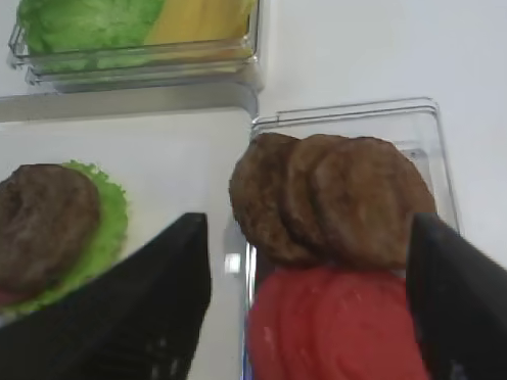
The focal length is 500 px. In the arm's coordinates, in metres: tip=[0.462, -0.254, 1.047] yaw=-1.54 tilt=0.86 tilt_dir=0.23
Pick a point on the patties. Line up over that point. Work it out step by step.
Patties: pixel (328, 194)
Spot straight below the gripper: (381, 337)
Error right in the picture ~ -0.025 m
Error up in the picture ~ 0.081 m
Picture right, in the arm's axes = (cos(yaw), sin(yaw)) = (cos(-1.54), sin(-1.54)) = (0.031, -1.000)
Picture up, in the arm's axes = (-sin(yaw), cos(yaw)) = (1.000, 0.031)
Move = error right * picture right + error up * picture up = -0.025 * (0.031, -1.000) + 0.081 * (1.000, 0.031) = (0.080, 0.028) m
Goal = tip + move = (0.462, -0.254) + (0.080, 0.028) = (0.542, -0.226) m
Length of the move = sqrt(0.080**2 + 0.028**2) = 0.085 m
Lined up already (within 0.02 m)? 0.085 >= 0.02, so no
